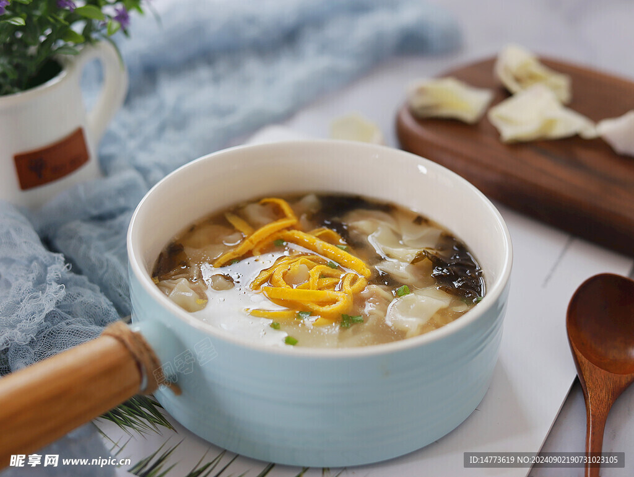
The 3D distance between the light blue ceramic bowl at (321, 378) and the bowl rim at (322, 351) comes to 11mm.
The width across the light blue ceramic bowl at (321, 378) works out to 150mm.
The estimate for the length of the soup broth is 152mm.
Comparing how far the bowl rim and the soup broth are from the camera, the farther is the soup broth.
